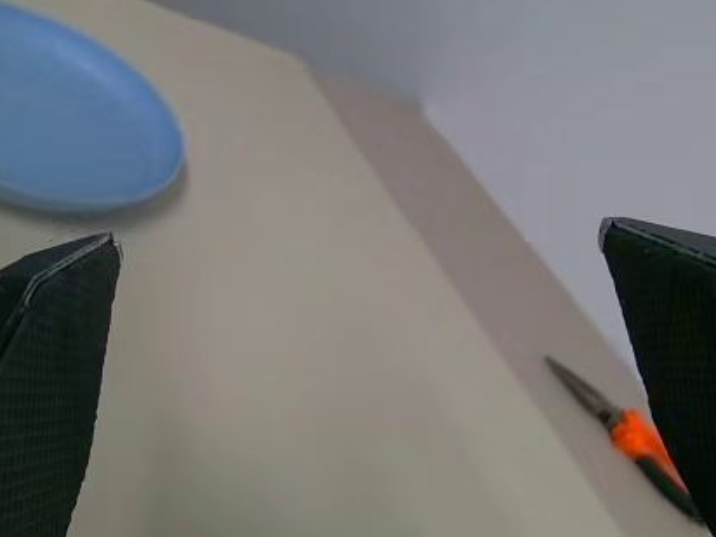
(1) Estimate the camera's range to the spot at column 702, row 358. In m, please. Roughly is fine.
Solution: 0.08 metres or so.
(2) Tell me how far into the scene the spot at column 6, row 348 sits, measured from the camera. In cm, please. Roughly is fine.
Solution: 6 centimetres from the camera.
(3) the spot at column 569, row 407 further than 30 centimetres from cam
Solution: Yes.
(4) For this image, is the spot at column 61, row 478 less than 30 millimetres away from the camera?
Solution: No.
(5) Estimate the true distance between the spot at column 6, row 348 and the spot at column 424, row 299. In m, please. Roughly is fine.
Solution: Roughly 0.45 metres.
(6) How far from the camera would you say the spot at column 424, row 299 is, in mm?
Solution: It's 511 millimetres away.
